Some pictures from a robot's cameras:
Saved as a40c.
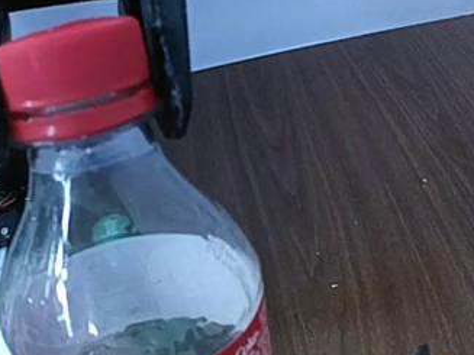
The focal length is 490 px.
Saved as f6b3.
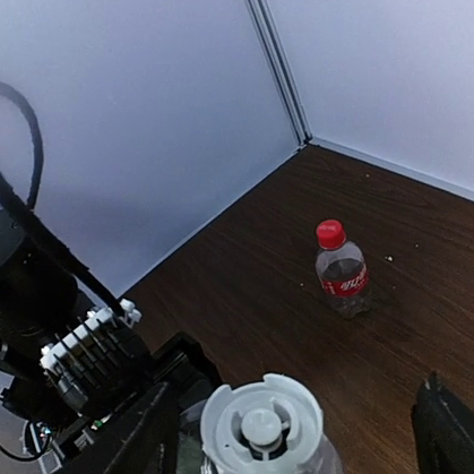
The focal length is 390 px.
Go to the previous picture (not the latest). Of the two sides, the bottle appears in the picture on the left.
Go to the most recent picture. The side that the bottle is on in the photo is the right.
